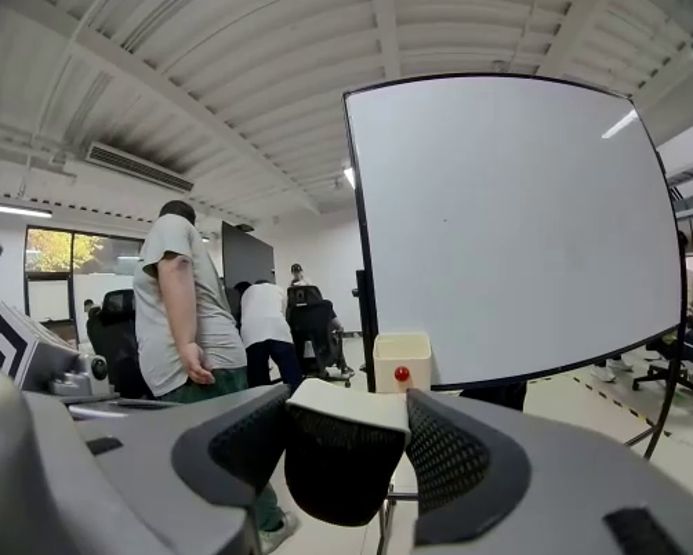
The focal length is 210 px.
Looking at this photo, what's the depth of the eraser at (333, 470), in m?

0.084 m

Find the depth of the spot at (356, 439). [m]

0.084 m

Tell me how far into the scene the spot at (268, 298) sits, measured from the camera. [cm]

146.7 cm

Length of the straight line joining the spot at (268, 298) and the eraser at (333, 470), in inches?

58.8 in

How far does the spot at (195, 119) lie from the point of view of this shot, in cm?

141.8 cm

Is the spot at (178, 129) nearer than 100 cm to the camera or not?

No

